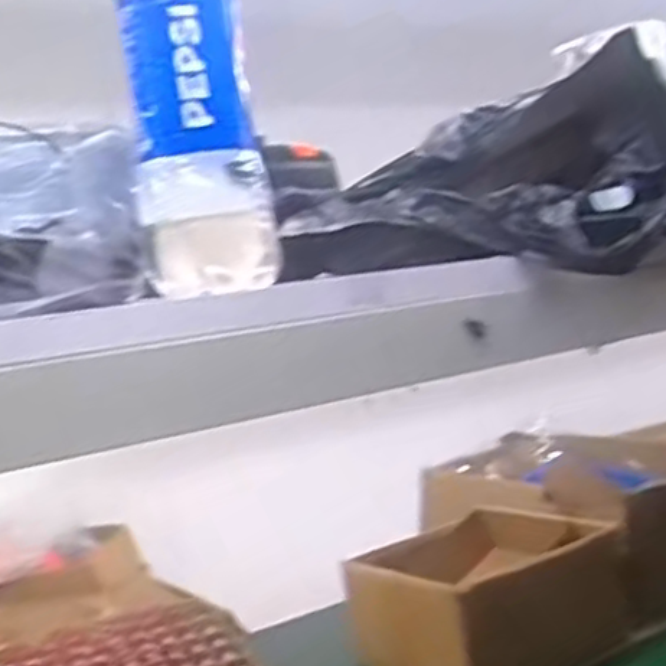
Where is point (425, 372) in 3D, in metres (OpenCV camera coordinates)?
(0.048, 0.020, 0.477)

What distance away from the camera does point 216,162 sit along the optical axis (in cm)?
44.2

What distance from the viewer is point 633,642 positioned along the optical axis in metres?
1.101

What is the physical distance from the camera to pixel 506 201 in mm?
515

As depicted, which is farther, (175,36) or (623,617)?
(623,617)

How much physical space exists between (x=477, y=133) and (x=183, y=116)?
10.24 inches

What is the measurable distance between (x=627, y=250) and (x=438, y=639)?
0.693 meters

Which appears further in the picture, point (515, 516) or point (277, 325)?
point (515, 516)

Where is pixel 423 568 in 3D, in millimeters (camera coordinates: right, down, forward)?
(128, 334, 1307)

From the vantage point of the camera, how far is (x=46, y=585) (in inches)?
80.13

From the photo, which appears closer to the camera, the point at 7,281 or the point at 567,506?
the point at 7,281

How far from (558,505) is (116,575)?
1132mm

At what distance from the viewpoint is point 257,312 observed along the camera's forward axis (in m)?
0.425

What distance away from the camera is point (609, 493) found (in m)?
1.202

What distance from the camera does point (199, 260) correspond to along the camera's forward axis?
43.6 centimetres

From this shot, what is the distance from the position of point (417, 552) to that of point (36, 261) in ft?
3.210

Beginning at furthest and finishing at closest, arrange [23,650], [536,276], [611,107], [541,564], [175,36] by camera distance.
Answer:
1. [23,650]
2. [541,564]
3. [611,107]
4. [536,276]
5. [175,36]

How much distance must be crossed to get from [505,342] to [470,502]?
84.2cm

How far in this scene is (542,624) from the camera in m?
1.069

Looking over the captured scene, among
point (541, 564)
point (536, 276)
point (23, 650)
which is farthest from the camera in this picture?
point (23, 650)

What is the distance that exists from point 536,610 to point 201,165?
795 mm

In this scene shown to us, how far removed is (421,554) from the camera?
1.303 meters

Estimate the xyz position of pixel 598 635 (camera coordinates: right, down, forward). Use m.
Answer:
(0.312, 0.355, 1.085)
